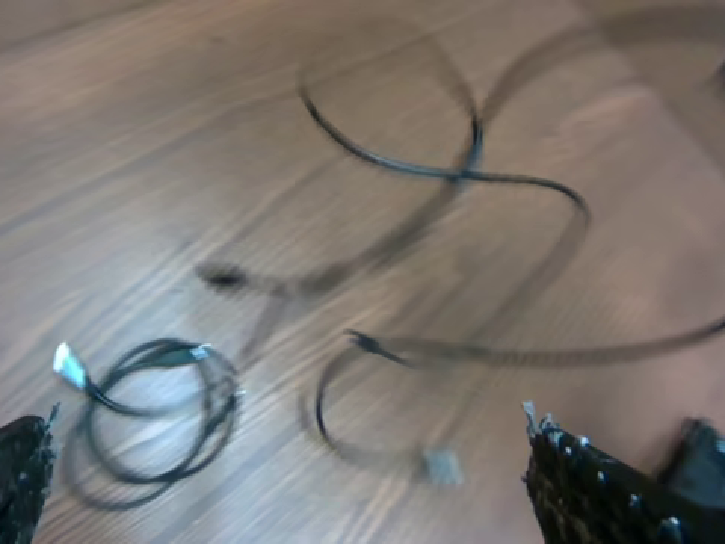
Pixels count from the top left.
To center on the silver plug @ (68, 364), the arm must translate left.
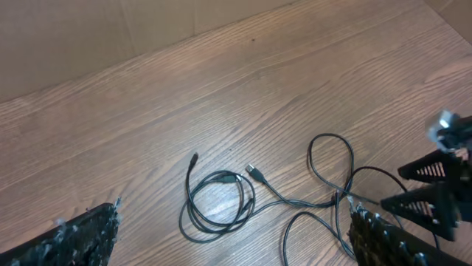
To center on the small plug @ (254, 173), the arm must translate right.
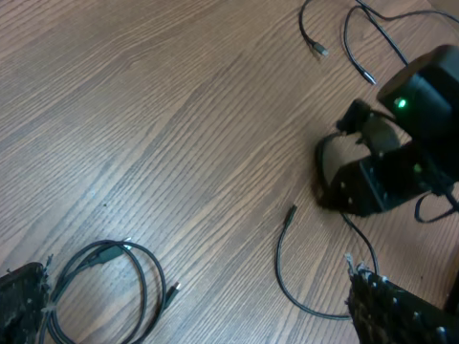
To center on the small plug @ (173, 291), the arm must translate left.
